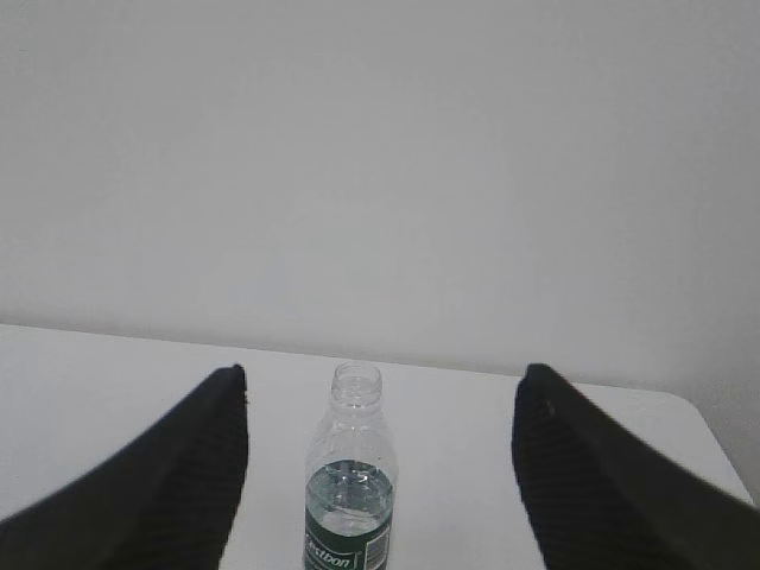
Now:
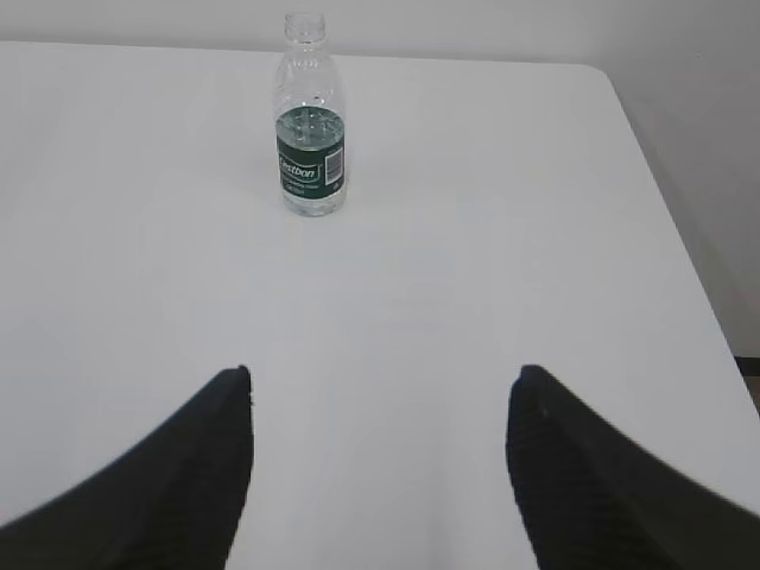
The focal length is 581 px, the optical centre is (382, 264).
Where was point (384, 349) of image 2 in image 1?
out of view
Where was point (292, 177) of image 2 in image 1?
[320, 563]
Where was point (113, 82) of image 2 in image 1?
[135, 389]
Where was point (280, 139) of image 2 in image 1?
[310, 513]
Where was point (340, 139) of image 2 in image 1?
[387, 516]
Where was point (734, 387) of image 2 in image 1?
out of view
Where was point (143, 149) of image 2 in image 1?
hidden
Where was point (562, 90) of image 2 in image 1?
[648, 426]
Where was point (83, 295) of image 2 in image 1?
out of view
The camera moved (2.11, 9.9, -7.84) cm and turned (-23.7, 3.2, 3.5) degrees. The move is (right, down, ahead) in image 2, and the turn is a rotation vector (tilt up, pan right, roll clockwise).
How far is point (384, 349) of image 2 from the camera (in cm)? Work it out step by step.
Match in image 1: out of view, so can't triangulate
Depth by eye: about 43.5 cm
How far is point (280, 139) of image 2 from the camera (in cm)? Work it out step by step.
Match in image 1: (310, 513)
Lens distortion: small
With the camera's turn undone = (310, 513) rotated by (23.7, -3.2, -3.5) degrees = (291, 264)
Disparity in y = 264 - 139 = 125 px
Pixels from centre = 264 - 264 = 0 px
Depth = (focal length * move down - pixels from centre * move ahead) / disparity = (581 * 9.9 - 0 * (-7.84)) / 125 = (5751.9 - 0) / 125 = 5751.9 / 125 = 46.0 cm
